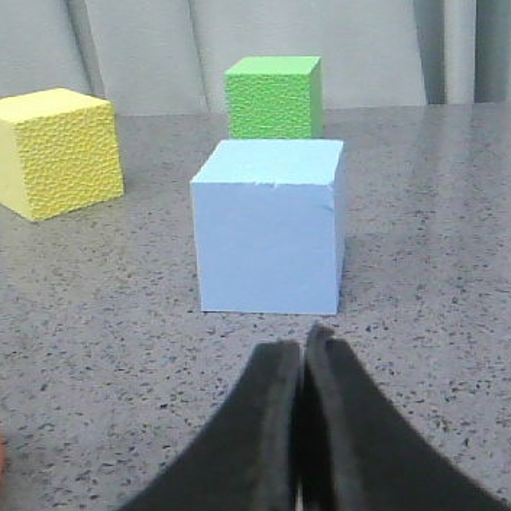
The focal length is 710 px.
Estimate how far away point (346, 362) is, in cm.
10.9
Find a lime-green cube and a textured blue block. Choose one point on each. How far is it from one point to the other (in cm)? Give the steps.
Lime-green cube: pixel (272, 91), depth ≈ 49.0 cm
Textured blue block: pixel (265, 196), depth ≈ 28.6 cm
Gap in the image plane ≈ 8.0 cm
Depth gap = 49.0 - 28.6 = 20.4 cm
Straight-line distance = √(gap in the image plane² + depth gap²) = √(8.0² + 20.4²) = 21.9 cm
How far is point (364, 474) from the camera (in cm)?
7.6
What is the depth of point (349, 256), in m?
0.355
